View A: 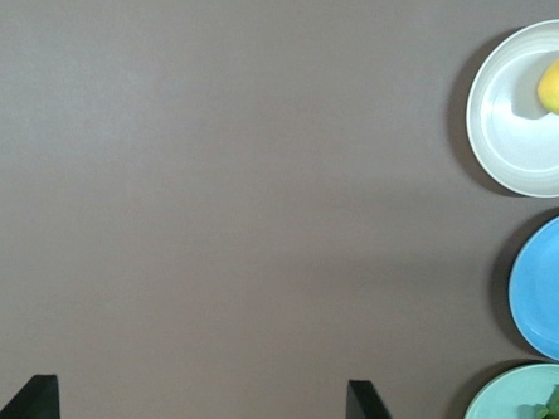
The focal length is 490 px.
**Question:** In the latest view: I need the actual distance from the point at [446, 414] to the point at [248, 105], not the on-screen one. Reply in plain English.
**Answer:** I'd say 0.474 m.

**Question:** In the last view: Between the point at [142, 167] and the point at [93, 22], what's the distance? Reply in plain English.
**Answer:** Around 0.176 m, point to point.

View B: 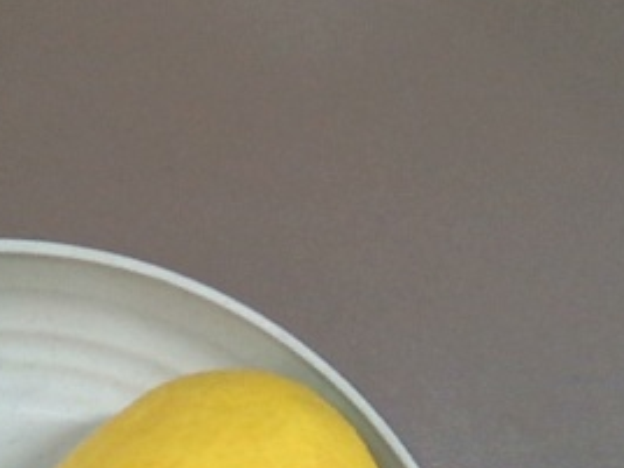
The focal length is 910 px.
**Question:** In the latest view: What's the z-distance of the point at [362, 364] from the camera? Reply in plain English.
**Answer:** About 0.226 m from the camera.

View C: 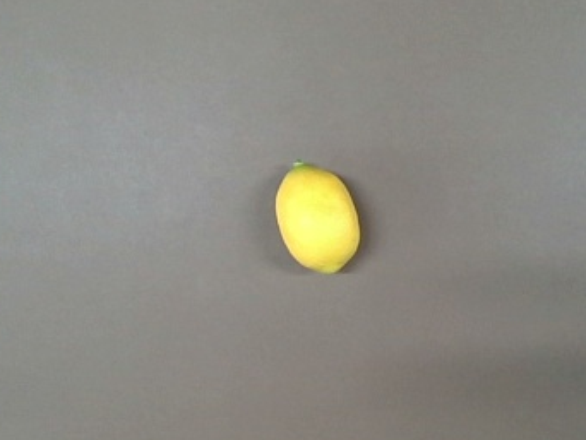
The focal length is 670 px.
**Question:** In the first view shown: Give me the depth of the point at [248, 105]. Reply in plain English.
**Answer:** Close to 0.575 m.

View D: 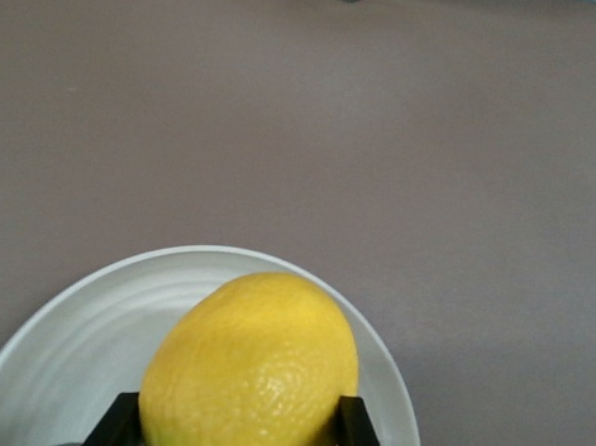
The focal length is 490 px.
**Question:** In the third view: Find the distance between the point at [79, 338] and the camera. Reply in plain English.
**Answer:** Close to 0.584 m.

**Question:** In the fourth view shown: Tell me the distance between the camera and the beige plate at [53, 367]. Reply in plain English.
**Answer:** It's 0.195 m away.

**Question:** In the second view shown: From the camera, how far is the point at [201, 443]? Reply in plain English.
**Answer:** Roughly 0.143 m from the viewpoint.

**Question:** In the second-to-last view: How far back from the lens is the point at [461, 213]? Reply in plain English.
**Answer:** 0.562 m.

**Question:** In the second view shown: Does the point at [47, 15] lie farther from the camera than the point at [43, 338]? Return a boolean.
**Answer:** true

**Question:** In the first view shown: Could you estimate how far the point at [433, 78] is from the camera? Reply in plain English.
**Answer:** 0.590 m from the camera.

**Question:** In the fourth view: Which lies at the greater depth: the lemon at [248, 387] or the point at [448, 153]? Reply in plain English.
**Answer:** That would be the point at [448, 153].

